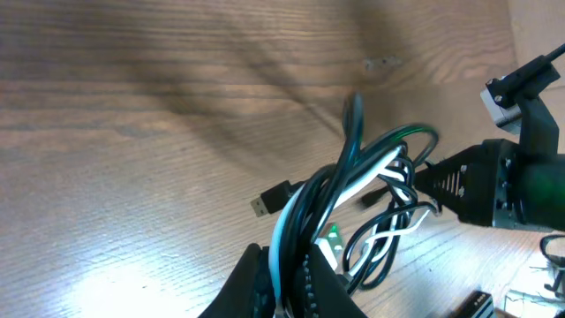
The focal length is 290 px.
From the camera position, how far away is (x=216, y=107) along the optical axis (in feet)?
0.902

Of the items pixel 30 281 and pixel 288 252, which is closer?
pixel 288 252

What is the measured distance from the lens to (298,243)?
87 millimetres

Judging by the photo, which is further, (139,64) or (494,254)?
(494,254)

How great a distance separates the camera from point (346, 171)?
0.346ft

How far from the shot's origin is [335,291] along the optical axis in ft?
0.208

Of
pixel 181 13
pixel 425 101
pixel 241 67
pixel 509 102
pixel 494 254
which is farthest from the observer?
pixel 494 254

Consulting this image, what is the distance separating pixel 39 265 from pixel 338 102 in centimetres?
32.4

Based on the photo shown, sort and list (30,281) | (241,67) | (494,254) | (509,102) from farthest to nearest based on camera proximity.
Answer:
(494,254), (241,67), (509,102), (30,281)

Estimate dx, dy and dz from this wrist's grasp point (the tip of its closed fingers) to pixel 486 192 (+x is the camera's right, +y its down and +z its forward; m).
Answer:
(0.148, -0.010, 0.111)

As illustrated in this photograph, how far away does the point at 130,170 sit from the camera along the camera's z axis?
0.233 m

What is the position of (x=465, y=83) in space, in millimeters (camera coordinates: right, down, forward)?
(343, -144, 539)

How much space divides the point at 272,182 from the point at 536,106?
0.780 feet

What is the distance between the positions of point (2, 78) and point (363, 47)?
37.1cm

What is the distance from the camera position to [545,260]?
0.713 meters

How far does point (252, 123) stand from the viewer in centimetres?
29.5

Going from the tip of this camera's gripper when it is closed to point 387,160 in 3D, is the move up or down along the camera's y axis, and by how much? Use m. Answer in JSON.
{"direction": "up", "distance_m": 0.033}

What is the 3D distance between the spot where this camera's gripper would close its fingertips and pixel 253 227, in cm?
20.0

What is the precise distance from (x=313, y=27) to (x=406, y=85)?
184 mm

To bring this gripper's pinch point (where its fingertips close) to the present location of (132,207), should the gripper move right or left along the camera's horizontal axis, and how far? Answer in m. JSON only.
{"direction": "left", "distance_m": 0.123}

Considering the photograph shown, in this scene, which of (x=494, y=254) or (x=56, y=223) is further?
(x=494, y=254)

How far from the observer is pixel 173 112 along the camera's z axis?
0.253 meters

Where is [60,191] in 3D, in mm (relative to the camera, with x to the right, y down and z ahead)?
(-164, 23, 208)

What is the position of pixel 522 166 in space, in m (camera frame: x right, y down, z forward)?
(0.176, 0.005, 0.210)

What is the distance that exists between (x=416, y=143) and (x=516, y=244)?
411mm

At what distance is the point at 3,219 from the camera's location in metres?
0.191

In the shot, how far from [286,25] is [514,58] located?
2.137 ft
